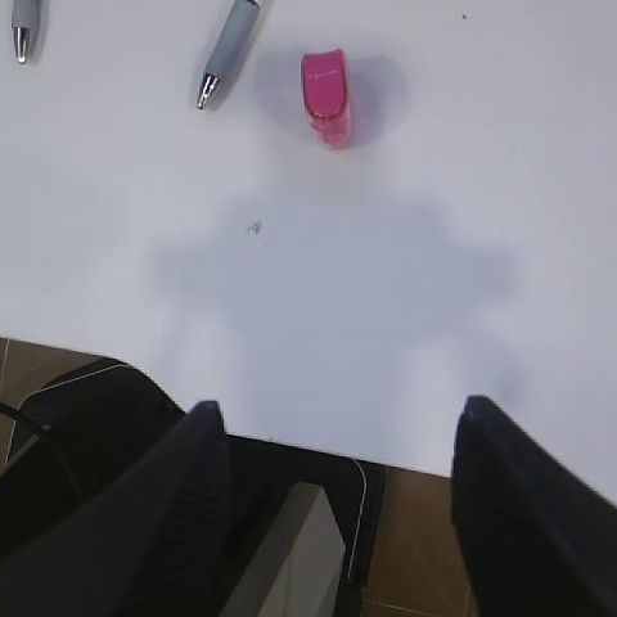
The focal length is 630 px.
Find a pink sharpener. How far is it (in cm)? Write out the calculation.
Position in the image: (327, 90)
Edges: (322, 53), (331, 146)
Size in the image = sqrt((331 - 322)^2 + (146 - 53)^2) = 93 px
Real size: about 4.0 cm
Depth = focal length * real size / size in the image = 630 * 4.0 / 93 = 27.1 cm
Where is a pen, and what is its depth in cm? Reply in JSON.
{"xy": [220, 54], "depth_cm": 29.7}
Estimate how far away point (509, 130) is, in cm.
29.2
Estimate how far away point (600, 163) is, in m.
0.287
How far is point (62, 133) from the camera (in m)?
0.313
